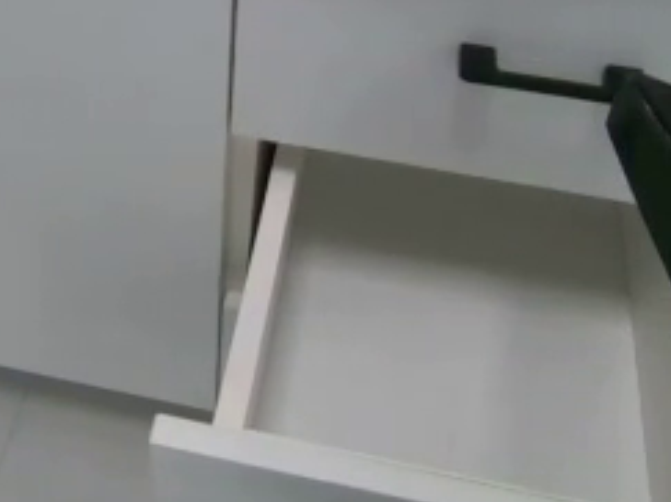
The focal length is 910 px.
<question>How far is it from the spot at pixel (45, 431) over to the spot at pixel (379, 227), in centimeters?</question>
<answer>Approx. 48.2 cm</answer>
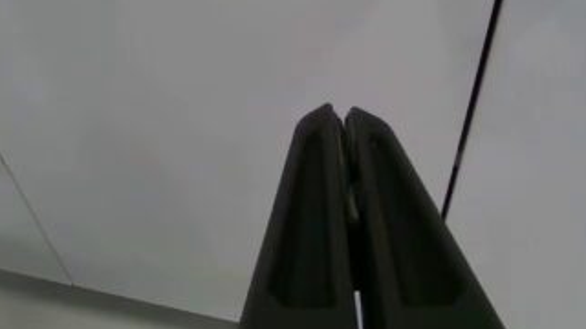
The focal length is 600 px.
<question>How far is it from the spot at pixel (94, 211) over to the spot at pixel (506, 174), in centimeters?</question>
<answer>Approx. 37.4 cm</answer>
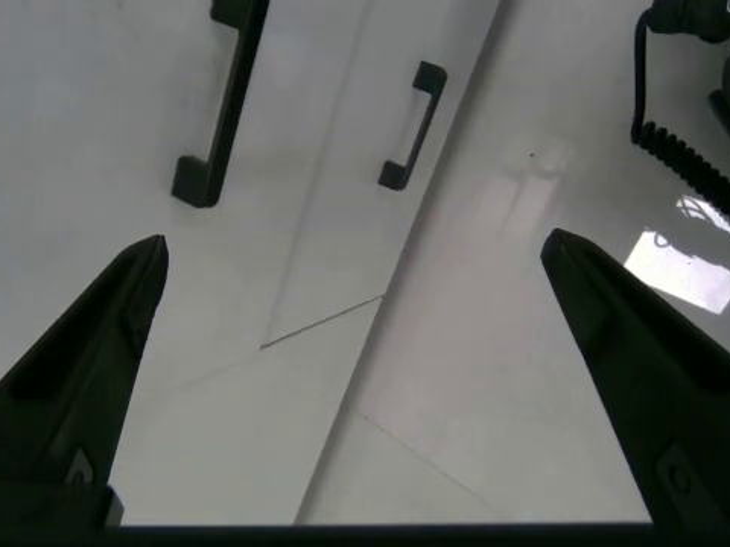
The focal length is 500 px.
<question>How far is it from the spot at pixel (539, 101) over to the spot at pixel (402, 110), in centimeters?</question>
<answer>Approx. 26.8 cm</answer>
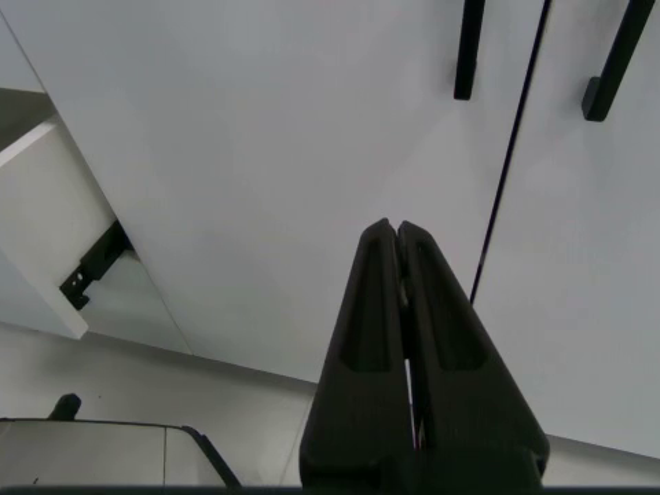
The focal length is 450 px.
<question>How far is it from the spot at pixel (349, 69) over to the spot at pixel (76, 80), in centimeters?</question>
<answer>Approx. 24.0 cm</answer>
